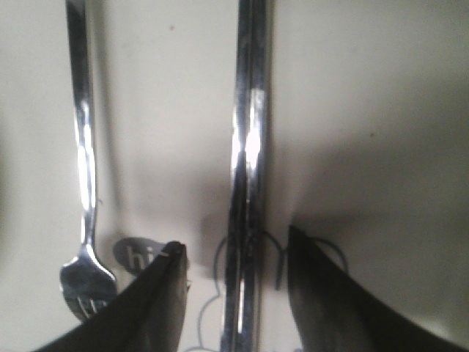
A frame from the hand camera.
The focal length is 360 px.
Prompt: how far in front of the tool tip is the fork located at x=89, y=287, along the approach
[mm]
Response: 14 mm

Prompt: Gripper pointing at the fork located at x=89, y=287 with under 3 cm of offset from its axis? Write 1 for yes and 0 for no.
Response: 0

